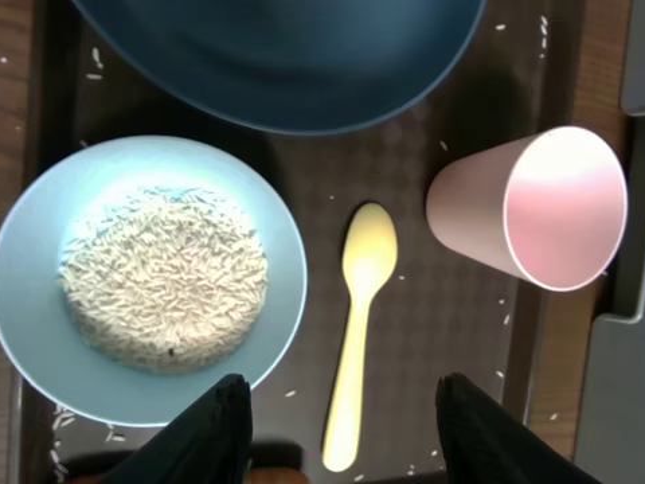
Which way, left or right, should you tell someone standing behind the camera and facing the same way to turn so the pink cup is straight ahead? Right
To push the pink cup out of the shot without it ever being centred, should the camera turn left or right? Left
